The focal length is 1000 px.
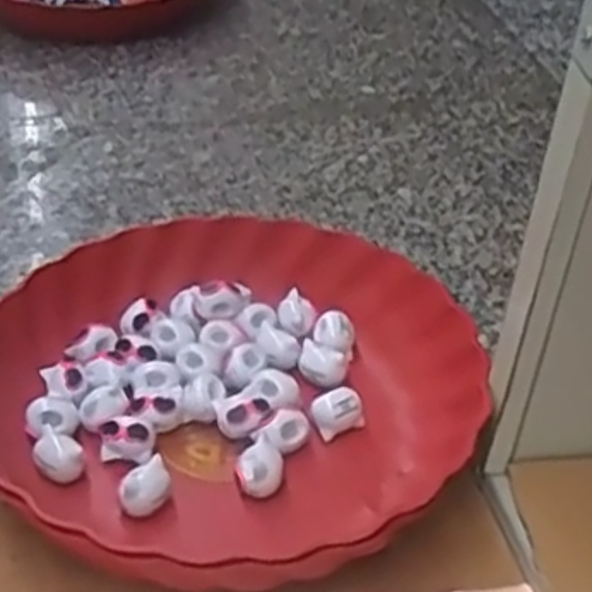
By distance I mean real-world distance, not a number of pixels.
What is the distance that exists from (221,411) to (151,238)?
12.1 centimetres

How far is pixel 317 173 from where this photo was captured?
27.38 inches

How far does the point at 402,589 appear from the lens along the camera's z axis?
1.450ft

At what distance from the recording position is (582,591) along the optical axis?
0.431m

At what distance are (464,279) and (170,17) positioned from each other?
375 millimetres

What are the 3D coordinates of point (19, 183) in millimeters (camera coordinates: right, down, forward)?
(-187, -76, 669)

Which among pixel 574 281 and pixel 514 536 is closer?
pixel 574 281

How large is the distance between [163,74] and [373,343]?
352 mm

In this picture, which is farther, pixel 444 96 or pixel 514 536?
pixel 444 96

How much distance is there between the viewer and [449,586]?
447 millimetres

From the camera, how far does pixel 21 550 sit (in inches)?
17.41

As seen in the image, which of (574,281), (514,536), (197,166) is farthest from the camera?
(197,166)

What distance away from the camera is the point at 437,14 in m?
0.899

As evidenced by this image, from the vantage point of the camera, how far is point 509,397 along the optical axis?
0.446m

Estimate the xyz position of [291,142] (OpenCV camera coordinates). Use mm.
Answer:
(-3, -111, 727)

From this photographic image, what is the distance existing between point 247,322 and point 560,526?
18.7 cm

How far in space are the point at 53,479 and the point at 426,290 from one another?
0.209 meters

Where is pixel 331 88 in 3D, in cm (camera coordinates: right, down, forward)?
(2.7, -16.4, 78.9)

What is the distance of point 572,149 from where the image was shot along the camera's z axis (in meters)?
0.365

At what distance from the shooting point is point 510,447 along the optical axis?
463 millimetres

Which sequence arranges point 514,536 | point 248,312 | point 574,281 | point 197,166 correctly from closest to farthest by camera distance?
point 574,281 < point 514,536 < point 248,312 < point 197,166

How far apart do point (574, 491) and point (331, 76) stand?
43.9cm
